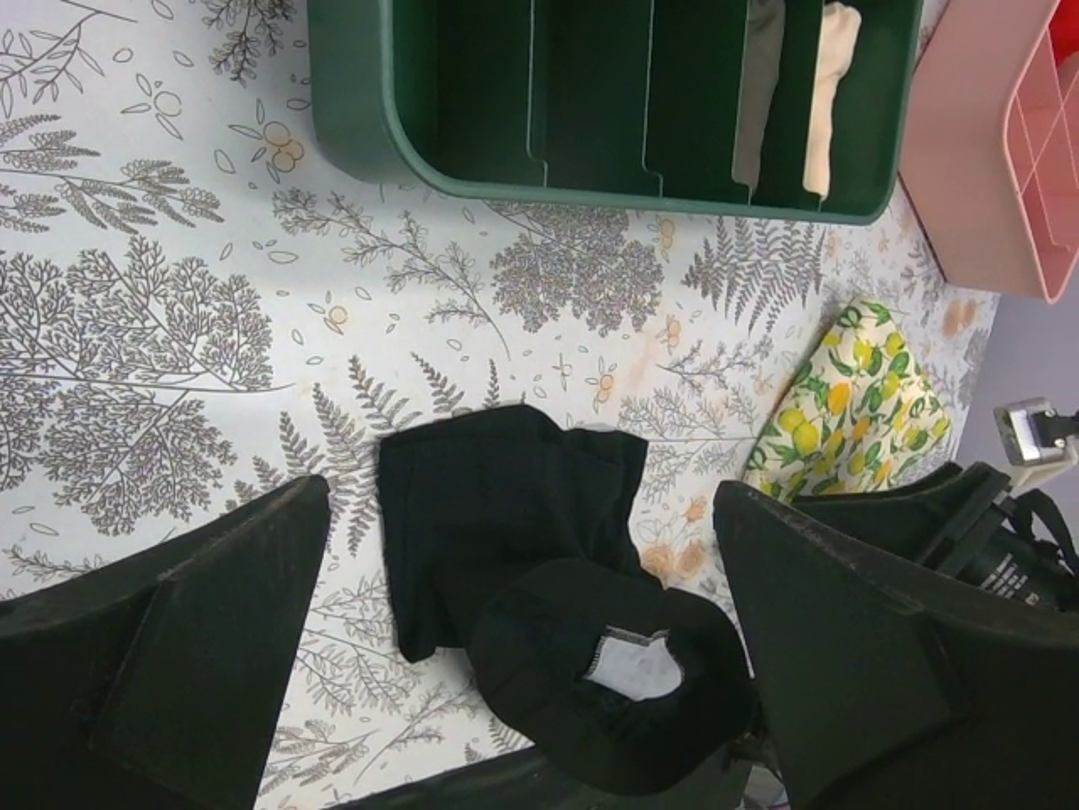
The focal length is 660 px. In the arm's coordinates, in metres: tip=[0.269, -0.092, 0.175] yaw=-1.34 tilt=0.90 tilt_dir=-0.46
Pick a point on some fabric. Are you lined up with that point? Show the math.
Fabric: pixel (860, 414)
Spot straight below the gripper: (282, 386)
Error right in the picture ≈ 0.419 m
Error up in the picture ≈ -0.066 m
Picture right, in the arm's axes = (cos(yaw), sin(yaw)) = (cos(-1.34), sin(-1.34)) = (0.229, -0.973)
Picture up, in the arm's axes = (-sin(yaw), cos(yaw)) = (0.973, 0.229)
Move = error right × picture right + error up × picture up = 0.419 × (0.229, -0.973) + (-0.066) × (0.973, 0.229) = (0.032, -0.423) m
Goal = tip + move = (0.269, -0.092) + (0.032, -0.423) = (0.301, -0.515) m
Distance to move = √(0.032² + (-0.423)²) = 0.424 m
Lined up (within 0.02 m)? 0.424 ≥ 0.02, so no
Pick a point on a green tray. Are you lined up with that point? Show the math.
Green tray: pixel (575, 102)
Spot straight below the gripper: (282, 386)
Error right in the picture ≈ 0.126 m
Error up in the picture ≈ 0.118 m
Picture right, in the arm's axes = (cos(yaw), sin(yaw)) = (cos(-1.34), sin(-1.34)) = (0.229, -0.973)
Picture up, in the arm's axes = (-sin(yaw), cos(yaw)) = (0.973, 0.229)
Move = error right × picture right + error up × picture up = 0.126 × (0.229, -0.973) + 0.118 × (0.973, 0.229) = (0.144, -0.096) m
Goal = tip + move = (0.269, -0.092) + (0.144, -0.096) = (0.413, -0.188) m
Distance to move = √(0.144² + (-0.096)²) = 0.173 m
Lined up (within 0.02 m)? 0.173 ≥ 0.02, so no
